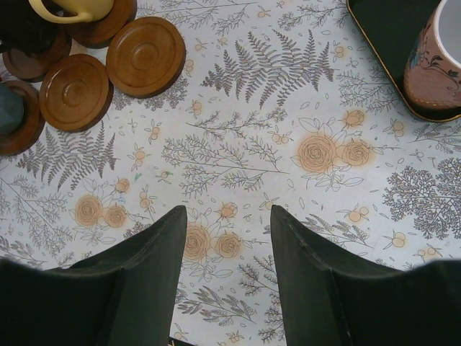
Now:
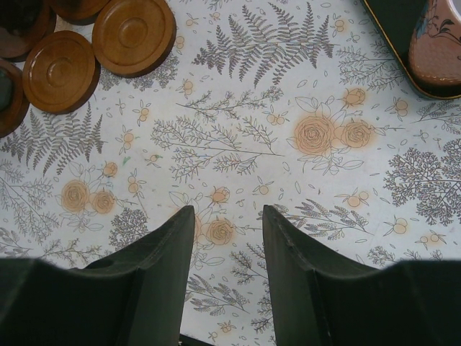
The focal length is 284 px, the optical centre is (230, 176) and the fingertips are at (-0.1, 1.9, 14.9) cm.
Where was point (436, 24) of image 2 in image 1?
[427, 58]
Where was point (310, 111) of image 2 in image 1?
[312, 131]
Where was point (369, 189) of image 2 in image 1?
[369, 205]
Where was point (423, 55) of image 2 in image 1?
[417, 83]
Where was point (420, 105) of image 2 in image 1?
[415, 126]
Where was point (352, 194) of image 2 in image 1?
[353, 210]
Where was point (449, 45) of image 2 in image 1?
[439, 77]
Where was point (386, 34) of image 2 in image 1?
[382, 61]
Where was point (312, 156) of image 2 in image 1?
[315, 174]
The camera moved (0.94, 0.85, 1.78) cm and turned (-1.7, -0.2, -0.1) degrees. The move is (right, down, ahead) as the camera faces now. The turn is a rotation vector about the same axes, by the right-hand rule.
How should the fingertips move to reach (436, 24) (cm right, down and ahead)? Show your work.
Same point in image 1: (427, 58)
Lens distortion: small
With the camera's turn undone = (427, 58) rotated by (1.7, 0.2, 0.1) degrees = (431, 48)
Shift in y = 48 - 24 = 24 px
Pixels from centre = 48 - 176 = -128 px
Depth = (focal length * move down - pixels from centre * move ahead) / shift = (284 * 0.85 - (-128) * 1.78) / 24 = (241.4 - (-227.84)) / 24 = 469.24 / 24 = 19.6 cm
Right of the camera ~ 14.4 cm
Down from the camera ~ -10.7 cm
From the fingertips = (right, down, depth) - fingertips = (14.4, -10.7, 19.6) - (-0.1, 1.9, 14.9) = (14.5, -12.6, 4.7) cm
Between the fingers? no
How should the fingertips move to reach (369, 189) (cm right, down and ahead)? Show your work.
Same point in image 1: (369, 205)
Lens distortion: small
With the camera's turn undone = (369, 205) rotated by (1.7, 0.2, 0.1) degrees = (370, 197)
Shift in y = 197 - 189 = 8 px, too small to triangulate
Estimated depth ~ 27.5 cm
Right of the camera = (x - centre x) * depth / focal length = (369 - 230) * 27.5 / 284 = 13.5 cm
Down from the camera = (y - centre y) * depth / focal length = (189 - 176) * 27.5 / 284 = 1.3 cm
From the fingertips = (right, down, depth) - fingertips = (13.5, 1.3, 27.5) - (-0.1, 1.9, 14.9) = (13.6, -0.6, 12.6) cm
Between the fingers? no
